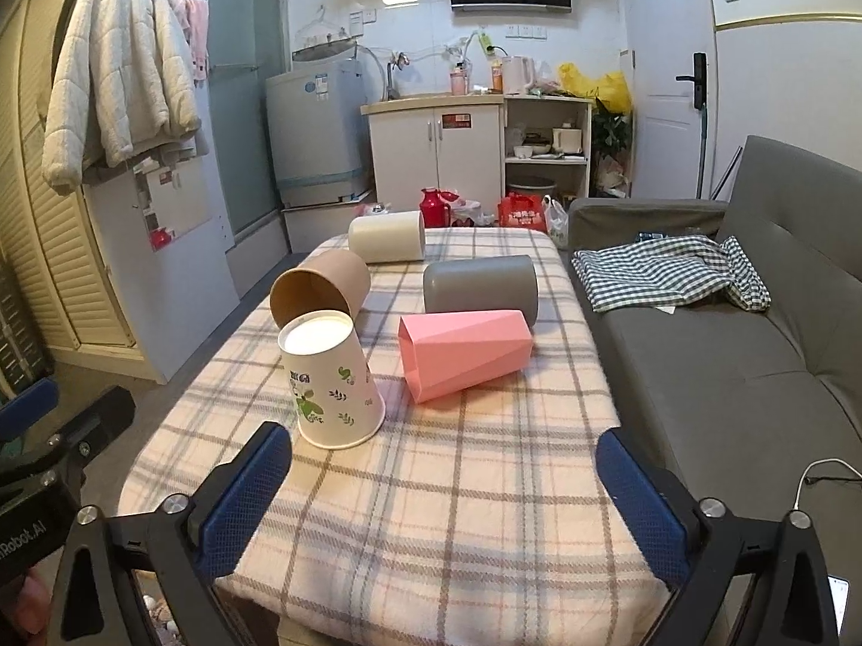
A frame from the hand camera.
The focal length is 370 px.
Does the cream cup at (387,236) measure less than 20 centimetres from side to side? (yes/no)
Yes.

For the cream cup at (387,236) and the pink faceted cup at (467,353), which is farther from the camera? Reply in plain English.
Between the cream cup at (387,236) and the pink faceted cup at (467,353), the one lying at greater depth is the cream cup.

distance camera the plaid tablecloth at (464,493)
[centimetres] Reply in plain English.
The plaid tablecloth has a depth from the camera of 21.2 centimetres.

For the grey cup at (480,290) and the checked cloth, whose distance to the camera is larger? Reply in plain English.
Comparing how far the grey cup at (480,290) and the checked cloth are from the camera, the farther is the checked cloth.

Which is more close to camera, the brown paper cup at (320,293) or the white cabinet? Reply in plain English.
Between the brown paper cup at (320,293) and the white cabinet, the one closer to the camera is the brown paper cup.

